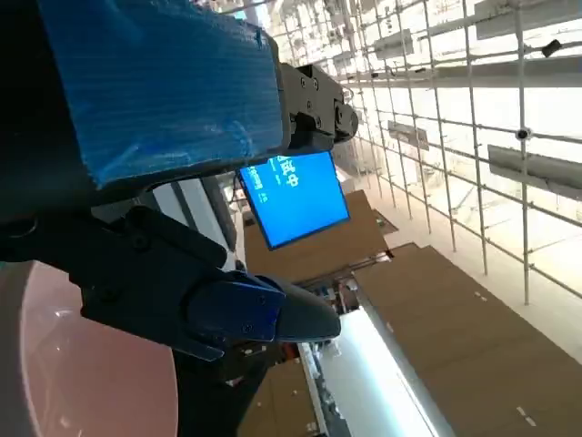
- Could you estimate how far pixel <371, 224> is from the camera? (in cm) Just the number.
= 414.0
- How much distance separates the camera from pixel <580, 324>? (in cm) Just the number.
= 290.0
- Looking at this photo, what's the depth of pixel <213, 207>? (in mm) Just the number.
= 1241
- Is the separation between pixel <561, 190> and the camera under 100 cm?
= nope
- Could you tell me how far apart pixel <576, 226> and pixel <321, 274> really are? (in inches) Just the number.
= 91.0
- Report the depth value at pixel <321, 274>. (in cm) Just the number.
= 384.9
